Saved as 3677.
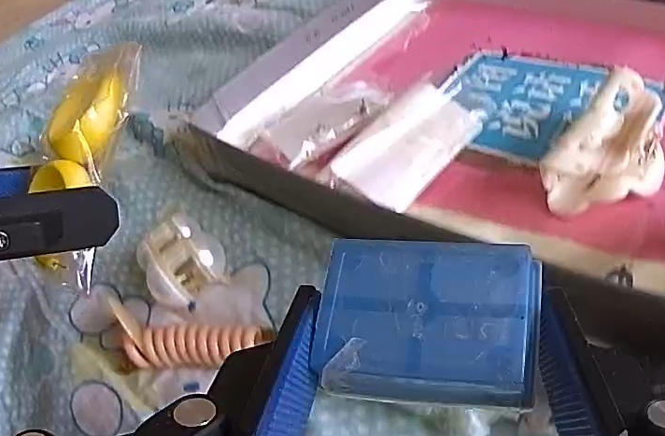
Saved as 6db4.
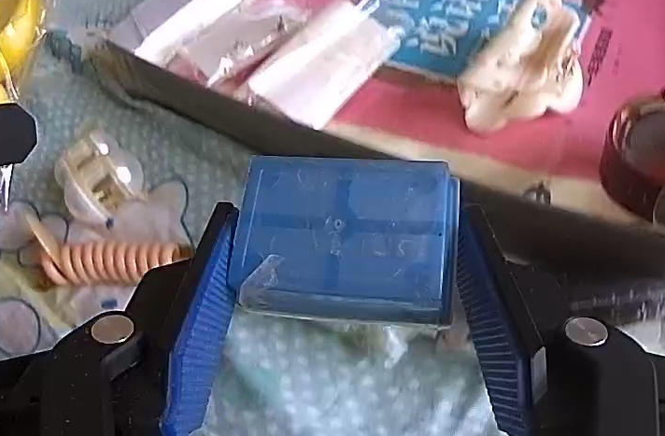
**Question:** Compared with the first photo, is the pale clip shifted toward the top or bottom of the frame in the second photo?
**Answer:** top

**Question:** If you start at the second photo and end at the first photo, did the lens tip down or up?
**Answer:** up

